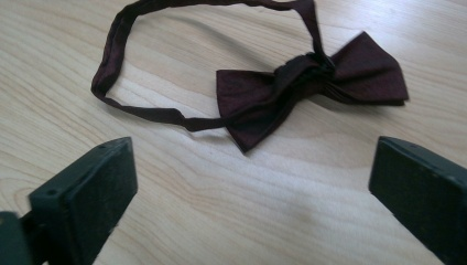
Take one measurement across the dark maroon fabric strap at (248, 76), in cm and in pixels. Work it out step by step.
Physical span ≈ 20.3 cm
Endpoints: (95, 76), (401, 76)
Apparent span = 401 − 95 = 306 px
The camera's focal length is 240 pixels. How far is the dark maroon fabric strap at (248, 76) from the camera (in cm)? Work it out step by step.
Distance = focal length × physical span / apparent span = 240 × 20.3 / 306 = 15.9 cm
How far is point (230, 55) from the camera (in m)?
0.18
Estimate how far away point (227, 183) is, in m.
0.15
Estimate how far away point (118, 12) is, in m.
0.20
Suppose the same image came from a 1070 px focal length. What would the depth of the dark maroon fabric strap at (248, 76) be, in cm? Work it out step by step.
Distance = focal length × physical span / apparent span = 1070 × 20.3 / 306 = 71.0 cm
